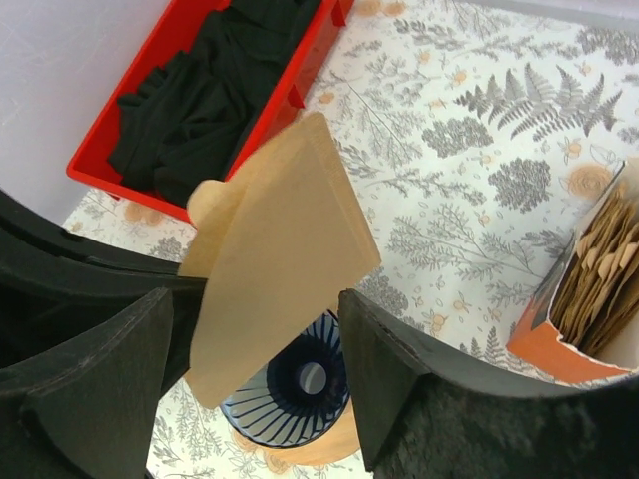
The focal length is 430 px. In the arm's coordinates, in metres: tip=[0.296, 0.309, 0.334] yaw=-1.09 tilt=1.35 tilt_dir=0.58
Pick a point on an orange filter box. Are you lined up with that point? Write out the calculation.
Orange filter box: at (539, 346)
Where the gripper would land if lowered straight down: (287, 321)
Gap right in the picture ≈ 0.121 m
Gap up in the picture ≈ 0.020 m (measured in the arm's xy plane; from this camera angle, the point appears below the landing spot)
Picture right, in the arm's axes = (cos(yaw), sin(yaw)) = (cos(-1.09), sin(-1.09)) = (0.462, -0.887)
Picture up, in the arm's axes = (-sin(yaw), cos(yaw)) = (0.887, 0.462)
Move = gap right × picture right + gap up × picture up = 0.121 × (0.462, -0.887) + 0.020 × (0.887, 0.462) = (0.074, -0.098) m
New position = tip + move = (0.296, 0.309) + (0.074, -0.098) = (0.370, 0.211) m
Distance to move = √(0.074² + (-0.098)²) = 0.123 m
Lined up (within 0.02 m)? 0.123 ≥ 0.02, so no
